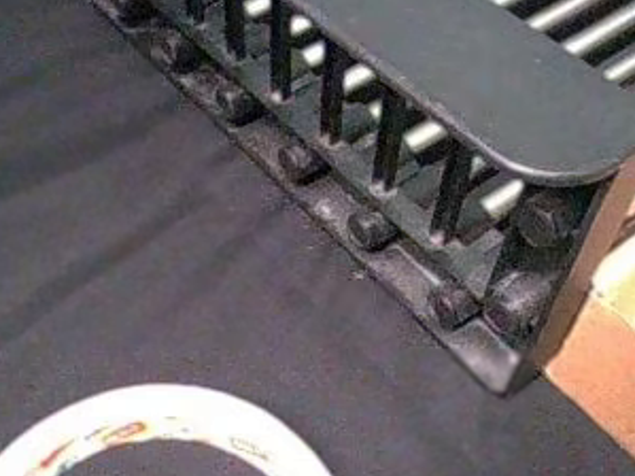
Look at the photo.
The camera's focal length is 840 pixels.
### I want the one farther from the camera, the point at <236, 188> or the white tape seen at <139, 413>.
The point at <236, 188>

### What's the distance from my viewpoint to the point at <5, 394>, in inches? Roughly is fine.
8 inches

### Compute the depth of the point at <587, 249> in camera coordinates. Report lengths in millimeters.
164 millimeters

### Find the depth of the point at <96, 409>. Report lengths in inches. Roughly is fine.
8 inches

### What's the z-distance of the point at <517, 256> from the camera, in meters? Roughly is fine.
0.19 meters

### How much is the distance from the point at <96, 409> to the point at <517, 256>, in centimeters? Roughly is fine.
10 centimeters

